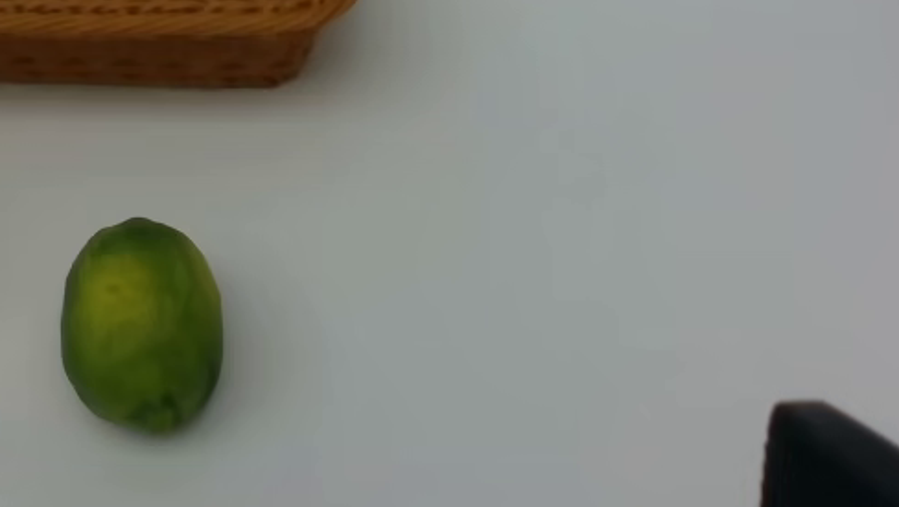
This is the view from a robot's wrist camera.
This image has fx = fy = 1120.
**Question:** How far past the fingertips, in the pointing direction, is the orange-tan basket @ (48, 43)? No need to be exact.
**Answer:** 40cm

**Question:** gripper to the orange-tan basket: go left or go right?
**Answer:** left

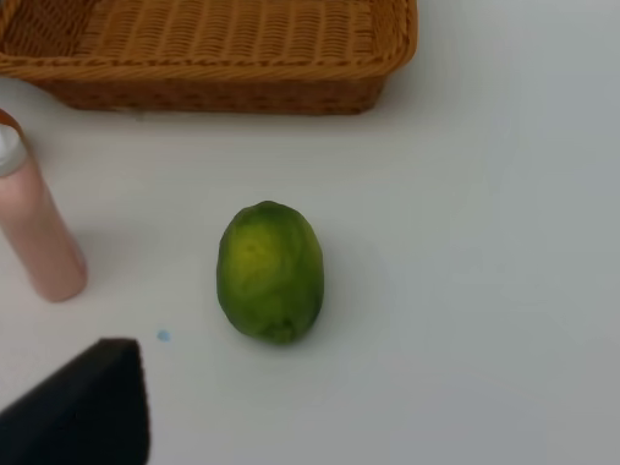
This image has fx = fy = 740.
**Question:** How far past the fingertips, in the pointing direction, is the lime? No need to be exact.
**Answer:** 24cm

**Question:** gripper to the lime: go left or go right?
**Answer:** left

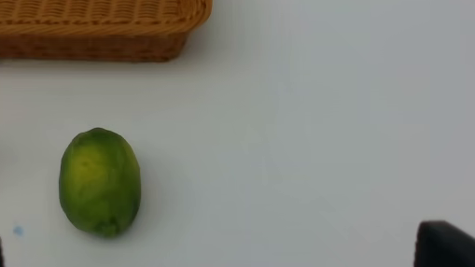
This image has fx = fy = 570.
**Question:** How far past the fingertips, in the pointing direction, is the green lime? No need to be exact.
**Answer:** 24cm

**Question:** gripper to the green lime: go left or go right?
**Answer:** left

